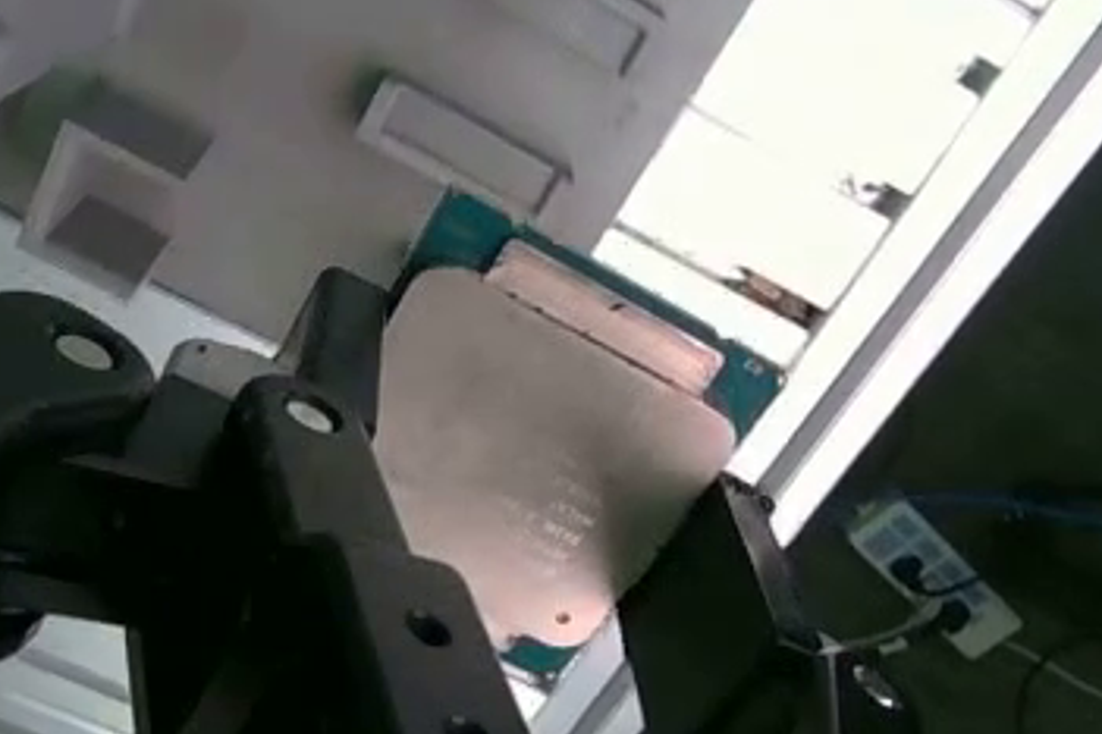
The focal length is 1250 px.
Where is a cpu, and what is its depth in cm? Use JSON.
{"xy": [547, 481], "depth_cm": 14.8}
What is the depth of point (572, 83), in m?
0.332
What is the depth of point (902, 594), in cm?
136.9
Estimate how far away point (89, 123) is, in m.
0.315
